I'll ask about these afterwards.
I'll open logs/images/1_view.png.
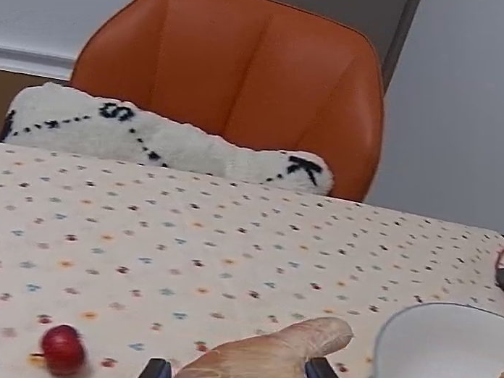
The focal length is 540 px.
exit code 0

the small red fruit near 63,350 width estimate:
1 inch
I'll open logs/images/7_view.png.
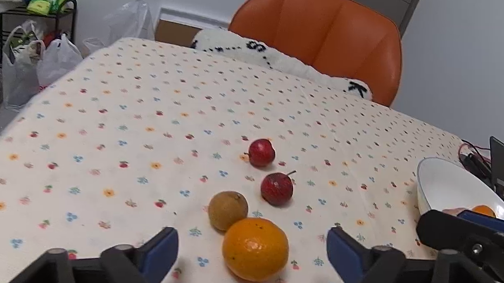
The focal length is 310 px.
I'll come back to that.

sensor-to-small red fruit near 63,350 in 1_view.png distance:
9 inches
